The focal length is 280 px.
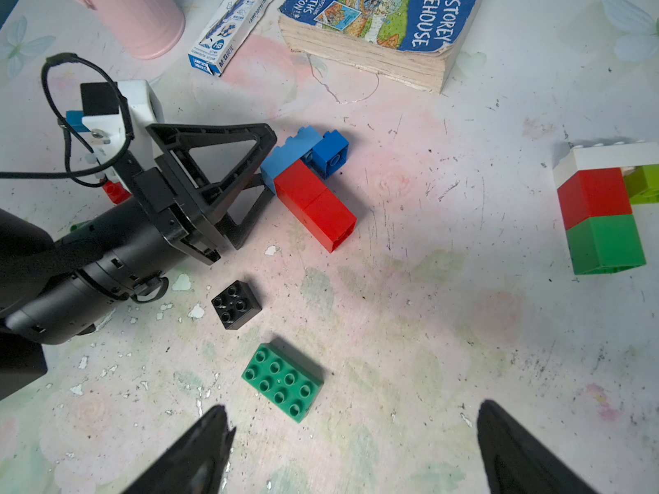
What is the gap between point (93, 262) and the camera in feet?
0.67

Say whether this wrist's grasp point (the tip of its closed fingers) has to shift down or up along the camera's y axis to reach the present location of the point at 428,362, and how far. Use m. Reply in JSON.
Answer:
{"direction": "down", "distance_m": 0.041}

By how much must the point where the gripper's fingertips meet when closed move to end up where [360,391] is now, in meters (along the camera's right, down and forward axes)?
(0.021, 0.066, 0.148)

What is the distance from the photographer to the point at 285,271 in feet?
0.94

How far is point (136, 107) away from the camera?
22.0 cm

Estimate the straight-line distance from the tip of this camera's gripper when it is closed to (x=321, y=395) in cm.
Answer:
17.1

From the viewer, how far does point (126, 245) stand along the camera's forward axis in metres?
0.21

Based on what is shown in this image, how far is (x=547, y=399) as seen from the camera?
0.691 feet

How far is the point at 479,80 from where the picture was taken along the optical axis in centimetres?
30.1

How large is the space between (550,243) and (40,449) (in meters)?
0.53

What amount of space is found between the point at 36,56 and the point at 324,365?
0.62 m

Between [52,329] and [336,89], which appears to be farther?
[336,89]

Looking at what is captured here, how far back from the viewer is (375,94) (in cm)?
32.5

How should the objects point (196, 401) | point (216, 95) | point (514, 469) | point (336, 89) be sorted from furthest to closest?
point (216, 95) > point (336, 89) > point (196, 401) > point (514, 469)

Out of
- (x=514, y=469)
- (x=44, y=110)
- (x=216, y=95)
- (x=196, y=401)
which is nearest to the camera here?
(x=514, y=469)

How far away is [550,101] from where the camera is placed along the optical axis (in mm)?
279

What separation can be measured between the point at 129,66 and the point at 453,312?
1.720 feet

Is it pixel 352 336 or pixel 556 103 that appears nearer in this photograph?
pixel 352 336

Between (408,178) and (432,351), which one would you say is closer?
(432,351)

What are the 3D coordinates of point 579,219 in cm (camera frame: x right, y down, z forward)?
(21.2, -2.2, 22.2)

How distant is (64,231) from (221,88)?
252mm

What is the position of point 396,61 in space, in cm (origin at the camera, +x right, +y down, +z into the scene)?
(7.3, -18.5, 30.0)

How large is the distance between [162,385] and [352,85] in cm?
36.5

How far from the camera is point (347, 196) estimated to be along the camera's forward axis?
29.5 centimetres

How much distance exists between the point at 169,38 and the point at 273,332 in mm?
398

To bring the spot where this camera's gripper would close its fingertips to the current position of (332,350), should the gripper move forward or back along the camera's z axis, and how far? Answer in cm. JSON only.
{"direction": "forward", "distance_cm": 16.3}

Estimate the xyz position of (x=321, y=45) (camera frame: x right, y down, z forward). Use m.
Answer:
(-0.008, -0.222, 0.338)
